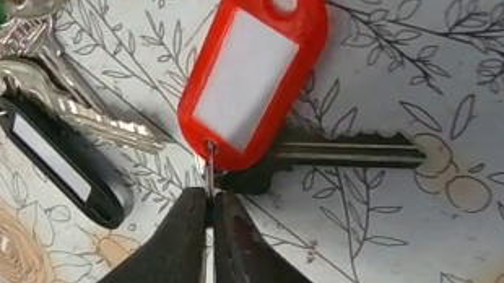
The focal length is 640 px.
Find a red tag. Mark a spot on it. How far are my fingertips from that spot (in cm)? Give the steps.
Where the fingertips would meet: at (211, 202), depth: about 14.9 cm
Red tag: at (267, 34), depth: about 12.1 cm
Forward = object depth - fingertip depth = 12.1 - 14.9 = -2.8 cm
Right of the fingertips: about 1.1 cm
Down from the fingertips: about -3.5 cm
Distance = sqrt(forward^2 + right^2 + down^2) = sqrt((-2.8)^2 + 1.1^2 + (-3.5)^2) = 4.6 cm
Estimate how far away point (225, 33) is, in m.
0.126
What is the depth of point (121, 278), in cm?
9.0
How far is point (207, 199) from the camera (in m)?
0.136
